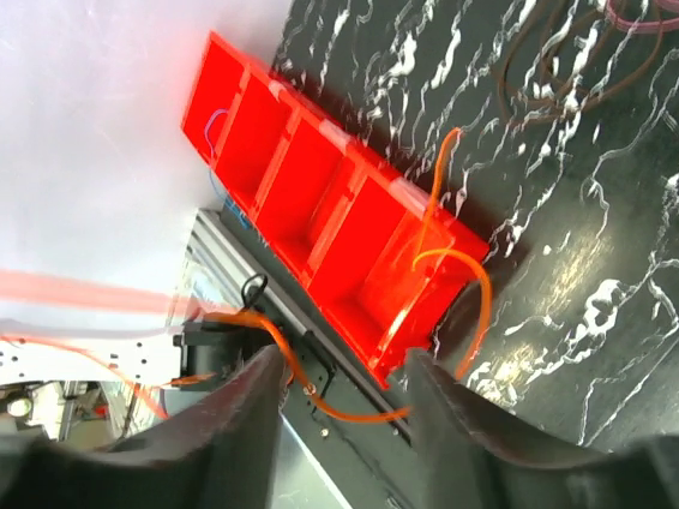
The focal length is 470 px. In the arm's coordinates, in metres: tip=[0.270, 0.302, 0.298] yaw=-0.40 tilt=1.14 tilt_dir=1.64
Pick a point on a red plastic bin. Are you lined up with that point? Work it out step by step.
Red plastic bin: pixel (286, 185)
Where the gripper would land if lowered straight down: (615, 337)
Offset right in the picture ≈ -0.314 m
Offset up in the picture ≈ 0.172 m
Picture right, in the arm's axes = (cos(yaw), sin(yaw)) = (cos(-0.40), sin(-0.40)) = (0.921, -0.389)
Picture up, in the arm's axes = (-sin(yaw), cos(yaw)) = (0.389, 0.921)
Move = offset right · picture right + offset up · picture up = -0.314 · (0.921, -0.389) + 0.172 · (0.389, 0.921) = (-0.222, 0.281) m
Goal = tip + move = (0.270, 0.302) + (-0.222, 0.281) = (0.048, 0.583) m
Length of the move = √((-0.222)² + 0.281²) = 0.358 m
Lined up (within 0.02 m)? 0.358 ≥ 0.02, so no
